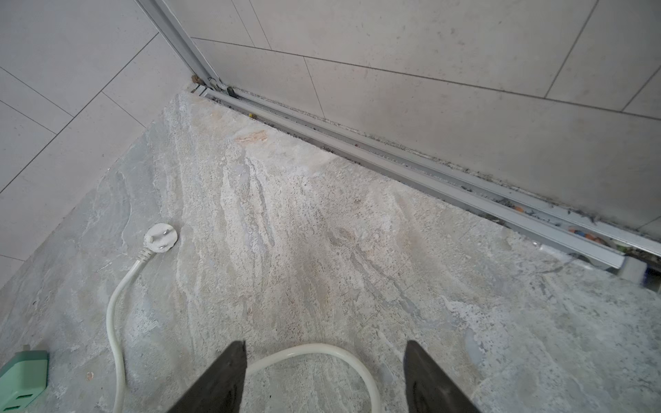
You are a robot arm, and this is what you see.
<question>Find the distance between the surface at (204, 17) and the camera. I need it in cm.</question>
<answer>34.8 cm</answer>
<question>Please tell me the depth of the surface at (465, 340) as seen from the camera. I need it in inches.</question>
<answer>6.1 in</answer>
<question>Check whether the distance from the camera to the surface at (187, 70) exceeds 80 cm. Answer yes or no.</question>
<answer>no</answer>
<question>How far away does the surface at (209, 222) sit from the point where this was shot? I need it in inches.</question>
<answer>11.1 in</answer>
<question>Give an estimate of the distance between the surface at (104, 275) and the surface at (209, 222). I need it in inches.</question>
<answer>6.7 in</answer>
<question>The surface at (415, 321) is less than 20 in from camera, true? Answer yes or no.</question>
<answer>yes</answer>
